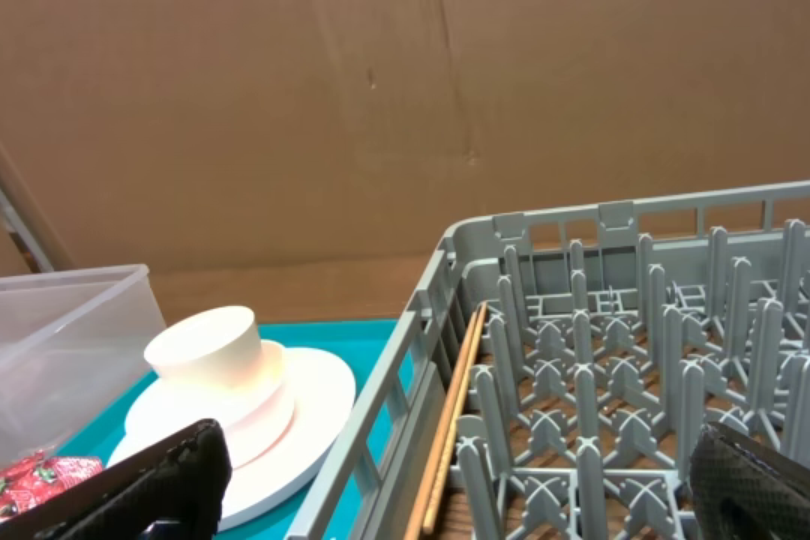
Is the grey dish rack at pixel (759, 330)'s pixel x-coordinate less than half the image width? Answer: no
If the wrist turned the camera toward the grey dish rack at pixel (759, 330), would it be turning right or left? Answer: right
